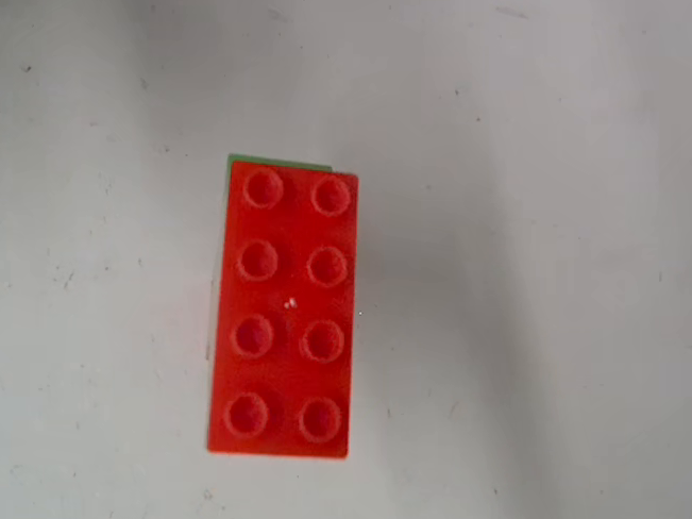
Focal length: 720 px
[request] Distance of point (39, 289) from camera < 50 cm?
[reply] Yes.
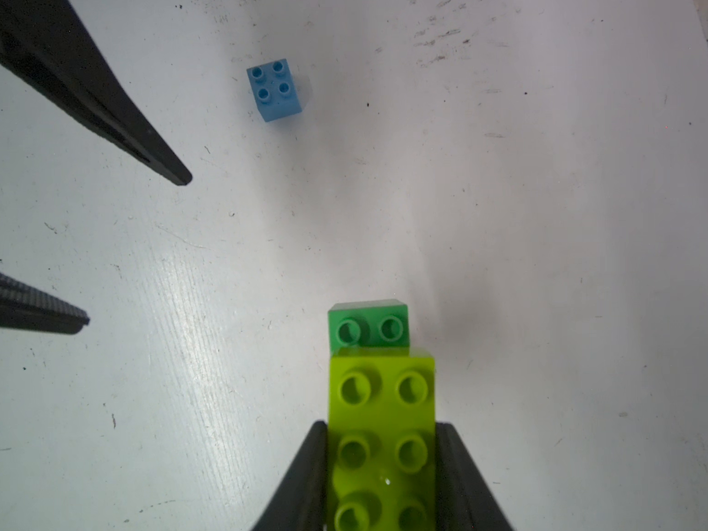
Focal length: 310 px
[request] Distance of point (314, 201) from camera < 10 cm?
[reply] No.
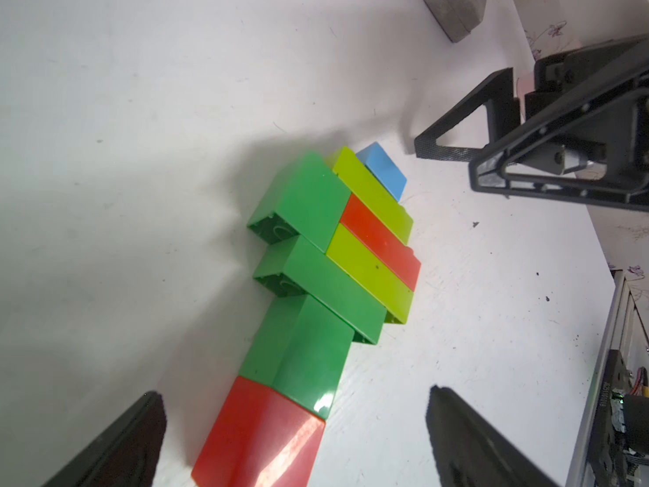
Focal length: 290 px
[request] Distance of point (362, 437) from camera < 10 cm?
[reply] No.
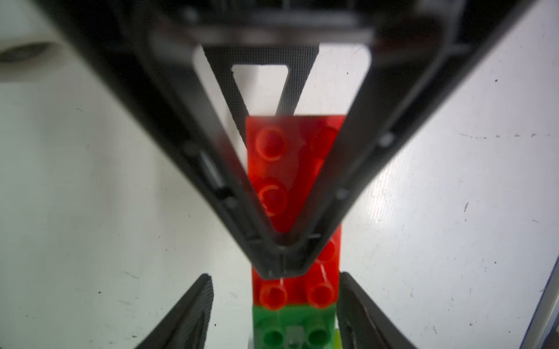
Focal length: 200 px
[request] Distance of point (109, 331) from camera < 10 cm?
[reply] No.
